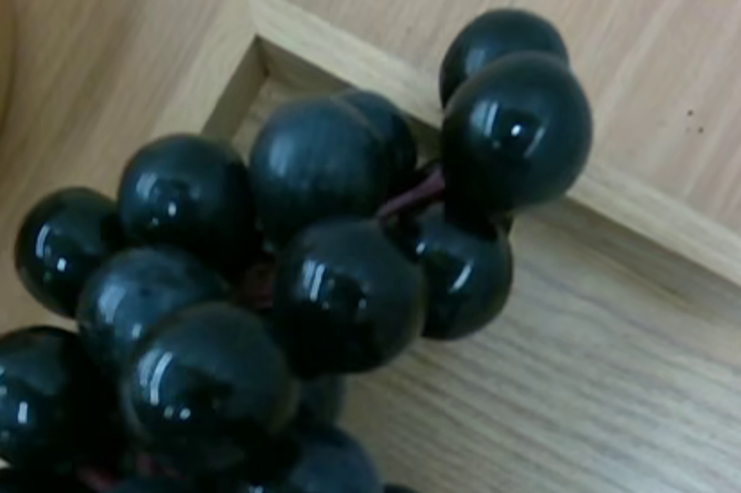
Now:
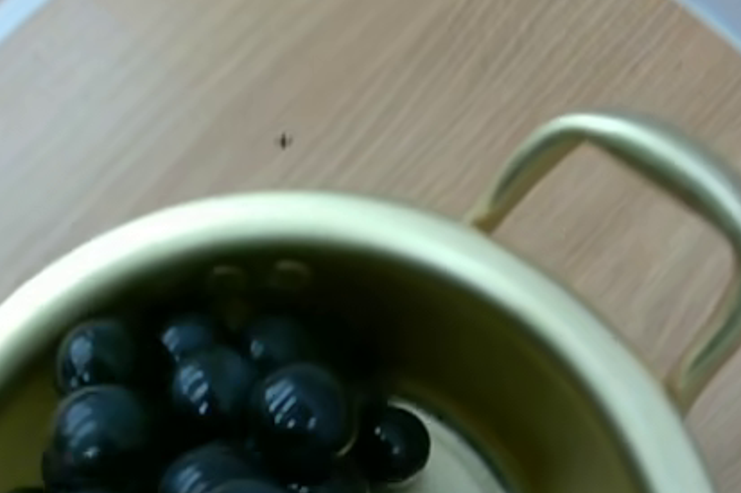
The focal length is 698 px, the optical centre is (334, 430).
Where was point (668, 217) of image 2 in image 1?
out of view
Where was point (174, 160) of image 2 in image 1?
out of view
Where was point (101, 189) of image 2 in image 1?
out of view
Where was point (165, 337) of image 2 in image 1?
moved
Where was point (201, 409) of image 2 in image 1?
moved
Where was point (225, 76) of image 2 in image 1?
out of view
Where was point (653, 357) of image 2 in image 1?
out of view
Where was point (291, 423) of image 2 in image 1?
moved
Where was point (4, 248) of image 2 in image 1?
out of view
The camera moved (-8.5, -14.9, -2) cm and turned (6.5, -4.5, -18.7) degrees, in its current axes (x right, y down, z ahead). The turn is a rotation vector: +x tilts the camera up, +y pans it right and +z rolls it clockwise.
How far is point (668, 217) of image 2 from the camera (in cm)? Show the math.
In image 1: out of view, so can't triangulate
Estimated depth ≈ 20.4 cm
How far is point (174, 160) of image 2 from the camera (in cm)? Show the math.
In image 1: out of view, so can't triangulate
Estimated depth ≈ 22.3 cm
